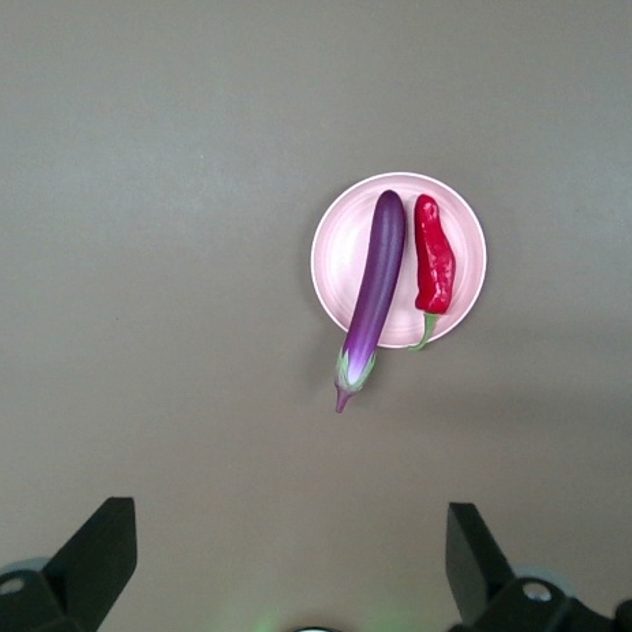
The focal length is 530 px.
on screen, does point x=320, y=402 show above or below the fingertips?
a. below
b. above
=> b. above
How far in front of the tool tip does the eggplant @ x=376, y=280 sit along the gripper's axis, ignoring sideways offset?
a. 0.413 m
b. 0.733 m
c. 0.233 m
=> a. 0.413 m
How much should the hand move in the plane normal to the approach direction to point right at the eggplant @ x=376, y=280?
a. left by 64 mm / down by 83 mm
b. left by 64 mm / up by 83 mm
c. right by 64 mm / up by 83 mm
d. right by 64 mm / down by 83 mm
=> c. right by 64 mm / up by 83 mm
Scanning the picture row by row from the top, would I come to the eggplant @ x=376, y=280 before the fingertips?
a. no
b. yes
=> b. yes
